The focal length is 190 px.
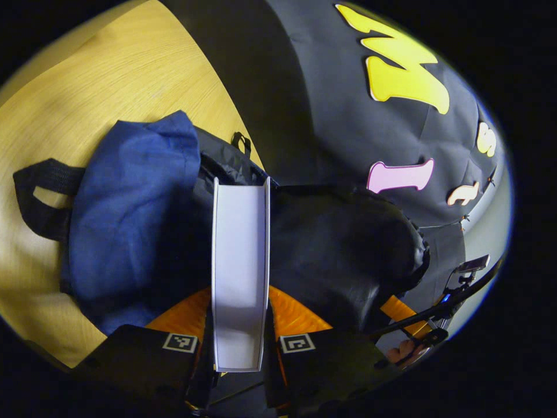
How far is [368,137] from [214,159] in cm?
41.3

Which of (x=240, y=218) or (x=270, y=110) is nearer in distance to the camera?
(x=240, y=218)

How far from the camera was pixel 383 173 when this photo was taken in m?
0.523

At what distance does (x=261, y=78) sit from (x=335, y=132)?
0.230m

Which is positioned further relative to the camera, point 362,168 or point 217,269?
point 362,168

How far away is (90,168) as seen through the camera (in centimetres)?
7.1

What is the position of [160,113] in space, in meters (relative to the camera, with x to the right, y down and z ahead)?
(-0.135, -0.134, 0.159)

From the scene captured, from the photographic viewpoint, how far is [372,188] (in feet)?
1.891

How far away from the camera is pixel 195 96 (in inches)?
8.76

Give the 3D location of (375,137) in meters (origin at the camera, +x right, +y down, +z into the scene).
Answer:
(0.268, -0.209, 0.408)

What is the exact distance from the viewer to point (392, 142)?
0.408 meters

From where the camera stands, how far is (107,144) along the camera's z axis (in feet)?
0.265

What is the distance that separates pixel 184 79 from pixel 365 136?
42.9cm

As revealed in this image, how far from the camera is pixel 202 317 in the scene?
0.081 meters

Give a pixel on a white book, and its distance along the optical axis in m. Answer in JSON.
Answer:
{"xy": [240, 256], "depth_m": 0.112}

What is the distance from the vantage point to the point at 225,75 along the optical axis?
28.6cm

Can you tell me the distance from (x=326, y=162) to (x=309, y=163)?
0.177ft

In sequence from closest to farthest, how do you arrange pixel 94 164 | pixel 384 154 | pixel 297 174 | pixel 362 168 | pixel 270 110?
pixel 94 164, pixel 270 110, pixel 384 154, pixel 362 168, pixel 297 174
